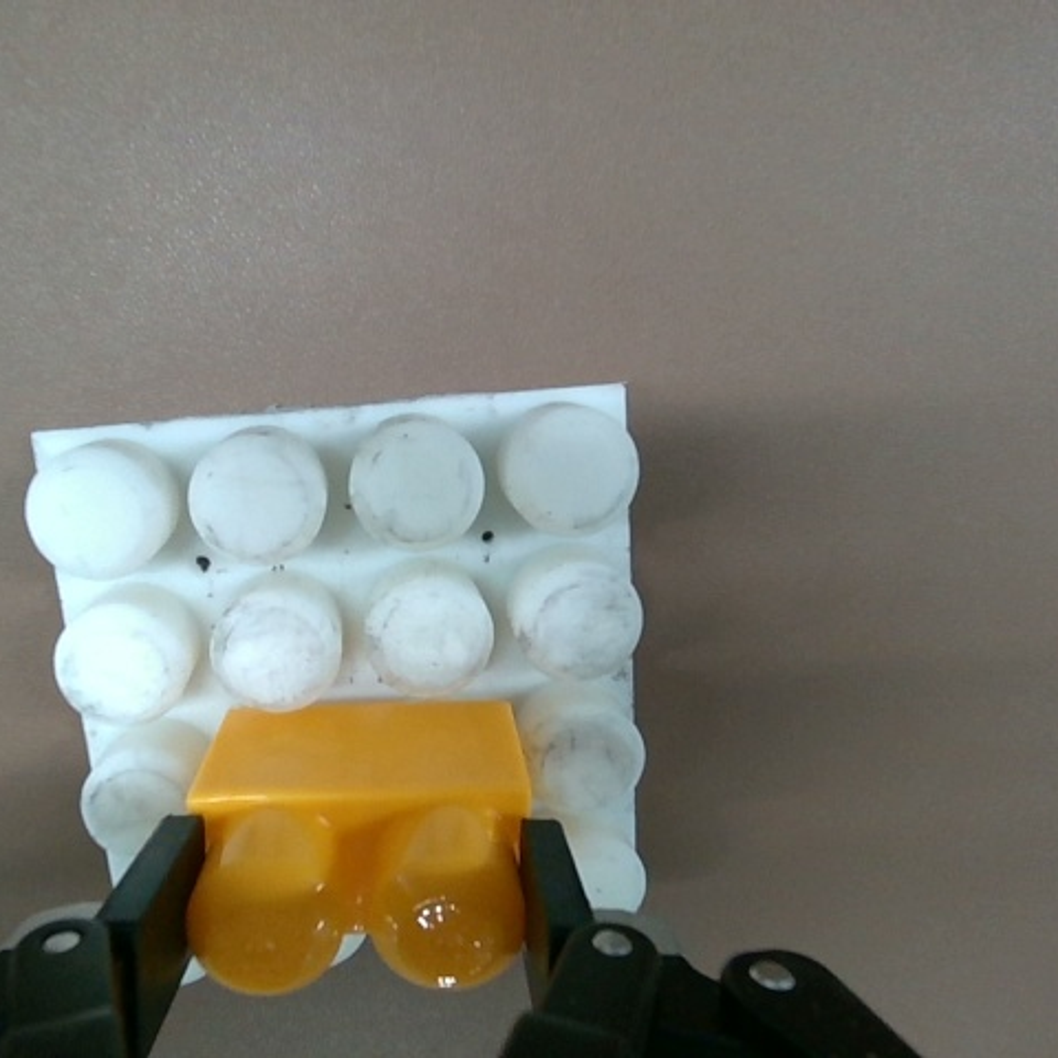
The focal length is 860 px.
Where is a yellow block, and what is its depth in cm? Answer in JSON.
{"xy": [371, 816], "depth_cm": 15.1}
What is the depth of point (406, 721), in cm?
17.8
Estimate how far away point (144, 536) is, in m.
0.174
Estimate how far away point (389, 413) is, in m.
0.186
